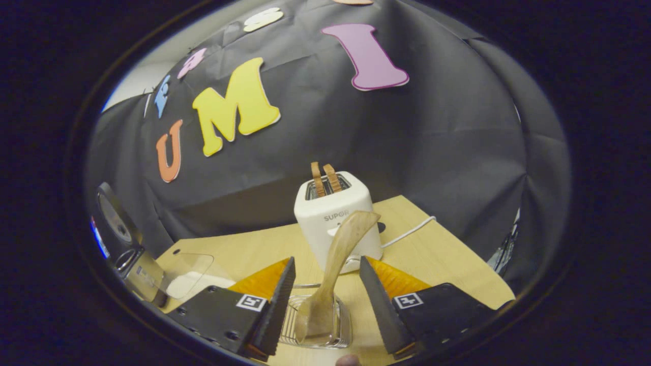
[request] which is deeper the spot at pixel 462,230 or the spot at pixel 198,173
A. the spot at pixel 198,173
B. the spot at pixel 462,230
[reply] A.
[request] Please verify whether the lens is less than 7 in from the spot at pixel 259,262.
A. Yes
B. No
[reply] B.
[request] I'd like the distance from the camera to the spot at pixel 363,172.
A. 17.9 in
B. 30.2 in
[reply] A.
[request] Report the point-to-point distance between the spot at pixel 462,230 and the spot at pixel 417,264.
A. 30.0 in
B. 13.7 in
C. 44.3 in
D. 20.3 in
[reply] B.
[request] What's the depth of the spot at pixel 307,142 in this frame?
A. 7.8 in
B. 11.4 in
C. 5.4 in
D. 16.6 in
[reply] D.
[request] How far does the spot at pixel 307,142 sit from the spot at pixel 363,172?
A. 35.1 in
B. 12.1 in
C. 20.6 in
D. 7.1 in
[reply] D.
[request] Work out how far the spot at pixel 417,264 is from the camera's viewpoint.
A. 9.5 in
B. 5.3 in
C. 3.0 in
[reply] A.
